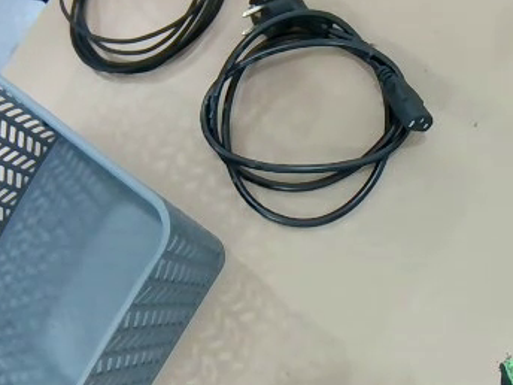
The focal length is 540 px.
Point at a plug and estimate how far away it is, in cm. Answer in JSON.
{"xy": [404, 103], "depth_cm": 36.9}
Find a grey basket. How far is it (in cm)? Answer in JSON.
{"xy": [41, 285], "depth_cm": 42.3}
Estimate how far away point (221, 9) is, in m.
0.44
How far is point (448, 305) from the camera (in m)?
0.39
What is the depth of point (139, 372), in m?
0.36
